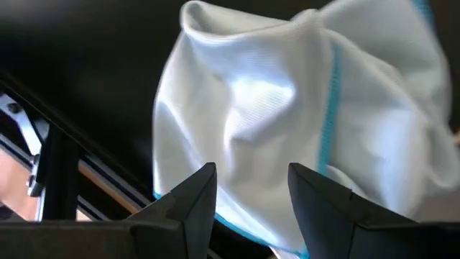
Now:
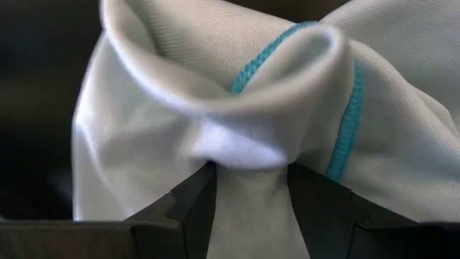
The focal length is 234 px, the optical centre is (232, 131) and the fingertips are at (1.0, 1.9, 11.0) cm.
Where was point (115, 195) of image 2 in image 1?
[189, 150]
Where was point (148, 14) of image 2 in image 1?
[203, 21]
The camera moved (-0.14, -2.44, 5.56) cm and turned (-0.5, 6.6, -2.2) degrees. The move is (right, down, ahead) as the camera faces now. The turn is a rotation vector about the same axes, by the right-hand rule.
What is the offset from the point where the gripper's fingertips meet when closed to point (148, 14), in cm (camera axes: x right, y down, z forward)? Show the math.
In image 1: (203, 21)
Lens distortion: small
Without the rotation = (203, 21) rotated by (0.5, -6.6, 2.2) degrees = (179, 15)
Shift in x = 179 - 148 = 31 px
Pixels from centre = 179 - 232 = -53 px
Depth = (focal length * move right - pixels from centre * move ahead) / shift = (234 * (-0.14) - (-53) * 5.56) / 31 = (-32.76 - (-294.68)) / 31 = 261.92 / 31 = 8.4 cm
Right of the camera = (x - centre x) * depth / focal length = (148 - 232) * 8.4 / 234 = -3.0 cm
Down from the camera = (y - centre y) * depth / focal length = (14 - 131) * 8.4 / 234 = -4.2 cm
Offset = (right, down, depth) - fingertips = (-3.0, -4.2, 8.4) - (1.0, 1.9, 11.0) = (-4.0, -6.1, -2.6) cm
Between the fingers? no
